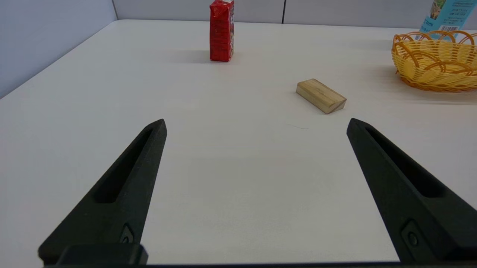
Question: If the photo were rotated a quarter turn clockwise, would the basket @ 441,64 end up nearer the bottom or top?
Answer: bottom

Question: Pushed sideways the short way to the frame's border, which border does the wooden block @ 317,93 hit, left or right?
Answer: right

